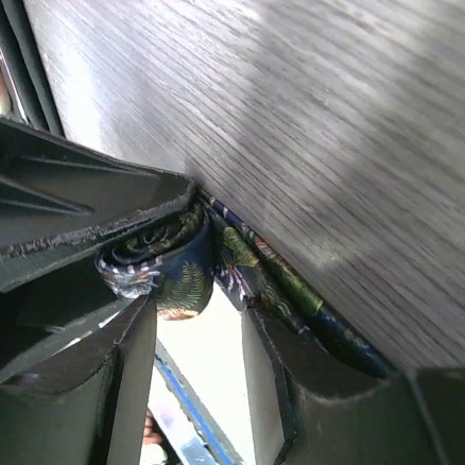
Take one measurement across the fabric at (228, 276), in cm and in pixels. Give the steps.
Physical size ≈ 8.3 cm
Edges: (141, 233), (379, 352)
Size in the image = √((379 - 141)² + (352 - 233)²) = 266 px
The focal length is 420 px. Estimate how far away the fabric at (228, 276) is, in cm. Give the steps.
Distance = focal length · physical size / size in the image = 420 · 8.3 / 266 = 13.1 cm
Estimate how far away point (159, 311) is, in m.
0.154
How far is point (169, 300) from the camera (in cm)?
15.1
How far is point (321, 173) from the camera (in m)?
0.095
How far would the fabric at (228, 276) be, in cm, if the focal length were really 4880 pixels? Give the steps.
Distance = focal length · physical size / size in the image = 4880 · 8.3 / 266 = 152.3 cm
